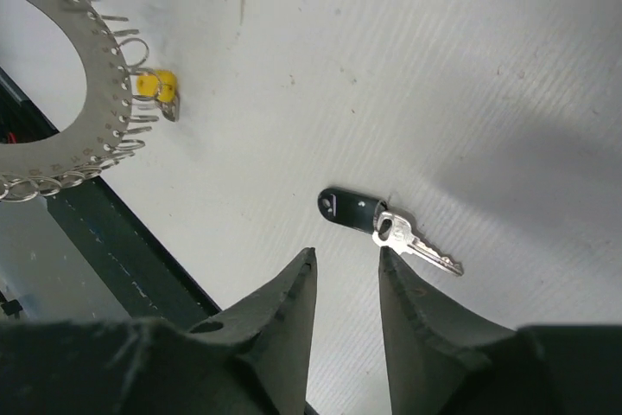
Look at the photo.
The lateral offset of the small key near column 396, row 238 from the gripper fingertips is 1.1 inches right.
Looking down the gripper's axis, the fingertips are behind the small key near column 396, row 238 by 1.5 inches.
